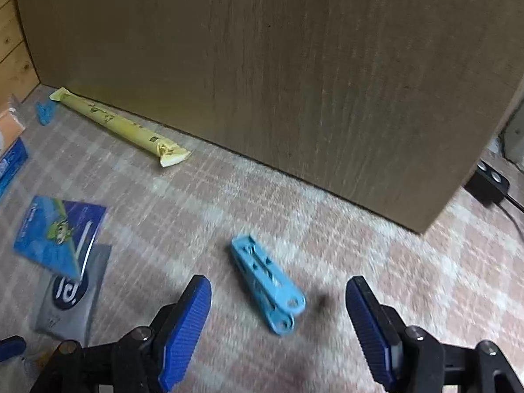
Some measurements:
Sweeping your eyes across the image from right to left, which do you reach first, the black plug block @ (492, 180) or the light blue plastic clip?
The black plug block

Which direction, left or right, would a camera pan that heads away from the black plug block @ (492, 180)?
Left

